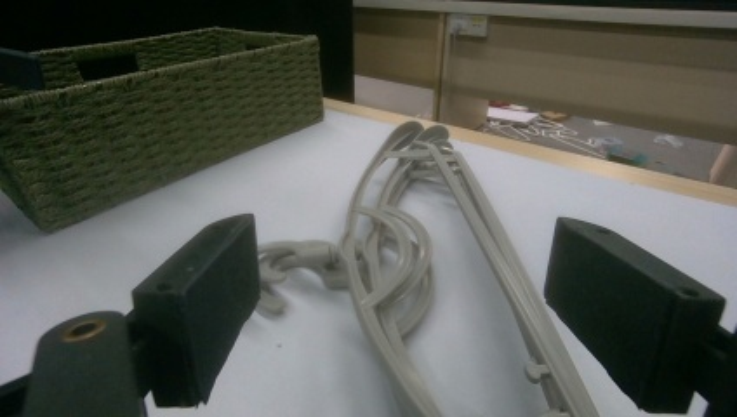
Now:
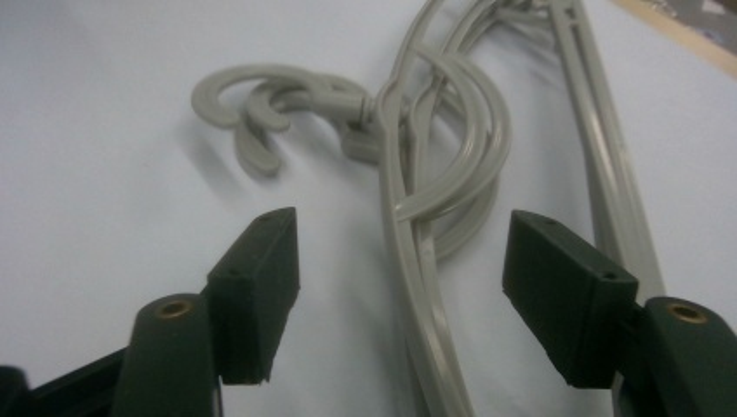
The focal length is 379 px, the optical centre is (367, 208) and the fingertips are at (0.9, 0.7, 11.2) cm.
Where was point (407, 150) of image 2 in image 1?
[366, 272]
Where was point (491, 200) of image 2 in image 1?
[430, 294]
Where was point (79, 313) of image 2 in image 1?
out of view
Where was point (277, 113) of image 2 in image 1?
[276, 271]
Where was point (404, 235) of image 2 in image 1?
[370, 318]
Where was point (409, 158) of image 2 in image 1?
[368, 277]
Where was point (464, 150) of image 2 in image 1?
[400, 257]
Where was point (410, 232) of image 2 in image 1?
[375, 316]
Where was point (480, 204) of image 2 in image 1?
[423, 297]
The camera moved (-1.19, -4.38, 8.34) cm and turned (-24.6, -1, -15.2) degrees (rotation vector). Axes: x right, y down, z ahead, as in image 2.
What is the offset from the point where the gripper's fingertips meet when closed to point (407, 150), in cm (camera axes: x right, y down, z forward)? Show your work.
Same point in image 1: (366, 272)
Lens distortion: small
Without the rotation = (366, 272) rotated by (24.6, 1, 15.2) degrees = (378, 107)
Shift in y = 107 - 150 = -43 px
Pixels from centre = 107 - 208 = -101 px
Depth = (focal length × move down - pixels from centre × move ahead) / shift = (379 × (-4.38) - (-101) × 8.34) / (-43) = (-1660.02 - (-842.34)) / (-43) = -817.68 / (-43) = 19.0 cm
Right of the camera = (x - centre x) × depth / focal length = (407 - 367) × 19.0 / 379 = 2.0 cm
Down from the camera = (y - centre y) × depth / focal length = (150 - 208) × 19.0 / 379 = -2.9 cm
Offset = (right, down, depth) - fingertips = (2.0, -2.9, 19.0) - (0.9, 0.7, 11.2) = (1.1, -3.6, 7.8) cm
Is that point where the fingertips would close? no
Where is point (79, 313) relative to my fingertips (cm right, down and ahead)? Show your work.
Same point in image 1: out of view, so can't triangulate
Depth ≈ 14.1 cm
Right of the camera ≈ -10.9 cm
Down from the camera ≈ 4.0 cm
Offset = (right, down, depth) - fingertips = (-10.9, 4.0, 14.1) - (0.9, 0.7, 11.2) = (-11.8, 3.3, 2.9) cm
Is that point where the fingertips would close? no
